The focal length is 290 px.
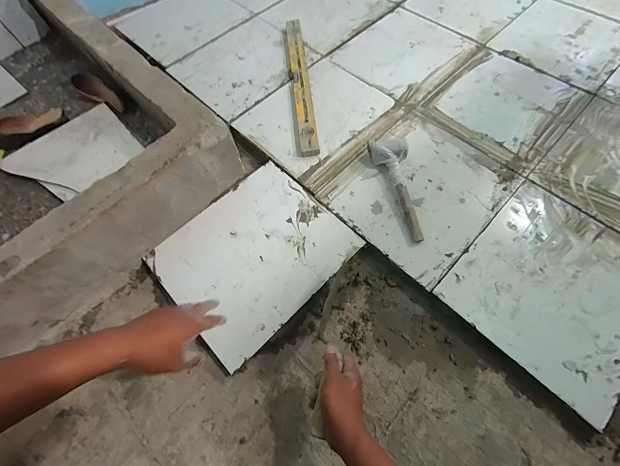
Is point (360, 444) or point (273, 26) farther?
point (273, 26)

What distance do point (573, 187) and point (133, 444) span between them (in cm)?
110.9

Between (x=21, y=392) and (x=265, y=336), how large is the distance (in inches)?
14.73

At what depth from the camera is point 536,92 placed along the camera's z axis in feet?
2.795

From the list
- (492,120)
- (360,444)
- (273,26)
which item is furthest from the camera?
(273,26)

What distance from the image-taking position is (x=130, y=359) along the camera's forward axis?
0.339m

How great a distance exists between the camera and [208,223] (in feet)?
2.339

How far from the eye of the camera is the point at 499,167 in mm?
742

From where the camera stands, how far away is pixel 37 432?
1.865 feet

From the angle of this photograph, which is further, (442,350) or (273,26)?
(273,26)

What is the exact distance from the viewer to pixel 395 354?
1.956 feet

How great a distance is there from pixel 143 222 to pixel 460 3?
129.3 cm

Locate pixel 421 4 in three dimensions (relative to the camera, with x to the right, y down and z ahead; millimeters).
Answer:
(408, -838, 1073)

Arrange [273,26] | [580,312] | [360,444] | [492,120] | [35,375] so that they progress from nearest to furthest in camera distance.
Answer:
[35,375]
[360,444]
[580,312]
[492,120]
[273,26]

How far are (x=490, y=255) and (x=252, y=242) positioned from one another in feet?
1.760

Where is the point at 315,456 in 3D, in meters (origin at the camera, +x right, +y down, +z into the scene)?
(0.010, 0.405, 0.529)

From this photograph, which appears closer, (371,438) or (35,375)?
(35,375)

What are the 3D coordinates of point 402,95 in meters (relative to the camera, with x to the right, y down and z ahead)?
(0.279, -0.414, 0.878)

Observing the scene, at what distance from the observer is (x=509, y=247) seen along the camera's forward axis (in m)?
0.651

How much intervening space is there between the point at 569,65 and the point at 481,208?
0.620 metres

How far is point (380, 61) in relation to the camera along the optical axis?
938 mm

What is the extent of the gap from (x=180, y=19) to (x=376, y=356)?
1.329 meters

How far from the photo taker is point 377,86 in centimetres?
89.4
